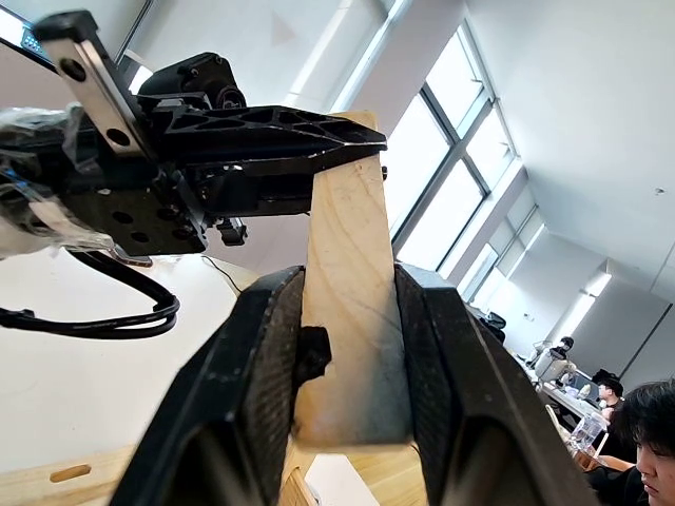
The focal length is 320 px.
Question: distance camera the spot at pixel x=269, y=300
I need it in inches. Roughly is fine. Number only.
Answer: 3

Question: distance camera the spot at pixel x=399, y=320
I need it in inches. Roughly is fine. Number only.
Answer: 3

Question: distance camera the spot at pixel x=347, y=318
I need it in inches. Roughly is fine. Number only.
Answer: 3

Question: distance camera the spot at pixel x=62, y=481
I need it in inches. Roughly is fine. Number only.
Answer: 11

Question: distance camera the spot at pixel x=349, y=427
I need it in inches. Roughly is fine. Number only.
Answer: 3

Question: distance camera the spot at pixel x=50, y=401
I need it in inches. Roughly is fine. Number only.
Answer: 14

